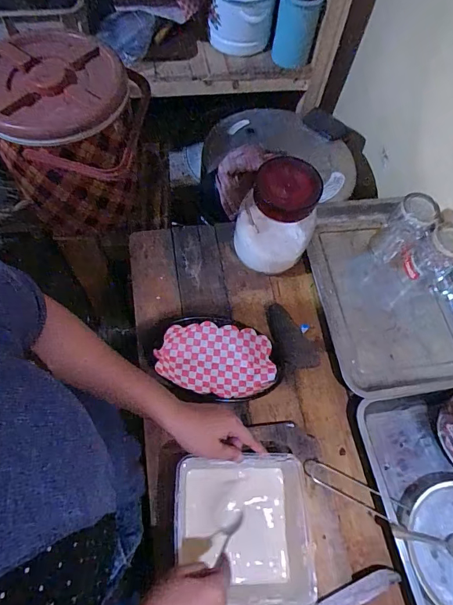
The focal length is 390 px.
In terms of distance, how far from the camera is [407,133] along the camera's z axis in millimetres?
998

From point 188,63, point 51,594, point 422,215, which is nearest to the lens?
point 51,594

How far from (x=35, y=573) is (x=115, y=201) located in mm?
753

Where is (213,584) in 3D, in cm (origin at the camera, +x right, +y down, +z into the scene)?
(-1.4, 28.6, 40.5)

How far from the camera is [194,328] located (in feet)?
2.191

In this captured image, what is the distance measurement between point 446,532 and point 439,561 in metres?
0.040

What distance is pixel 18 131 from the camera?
25.63 inches

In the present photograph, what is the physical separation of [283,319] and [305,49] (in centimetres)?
80.0

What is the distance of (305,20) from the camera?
998mm

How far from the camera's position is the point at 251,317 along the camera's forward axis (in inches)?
28.42

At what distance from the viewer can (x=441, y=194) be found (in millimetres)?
797

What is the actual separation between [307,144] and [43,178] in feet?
2.064

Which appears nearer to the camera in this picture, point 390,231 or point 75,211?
point 390,231

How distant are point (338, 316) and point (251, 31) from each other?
2.650 feet

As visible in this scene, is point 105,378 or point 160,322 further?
point 160,322

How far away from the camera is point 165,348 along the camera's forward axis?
2.157 feet

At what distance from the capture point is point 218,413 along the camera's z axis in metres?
0.515

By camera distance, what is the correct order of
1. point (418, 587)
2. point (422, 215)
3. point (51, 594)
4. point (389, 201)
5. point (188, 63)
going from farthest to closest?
point (188, 63)
point (389, 201)
point (422, 215)
point (418, 587)
point (51, 594)

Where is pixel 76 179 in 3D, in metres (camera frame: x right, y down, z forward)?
(-0.290, -0.238, 0.747)

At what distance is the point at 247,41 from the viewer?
3.463 feet

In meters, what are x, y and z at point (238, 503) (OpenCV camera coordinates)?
(0.017, 0.283, 0.564)

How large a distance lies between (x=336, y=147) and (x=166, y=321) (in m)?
0.647

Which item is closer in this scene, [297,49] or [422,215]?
[422,215]
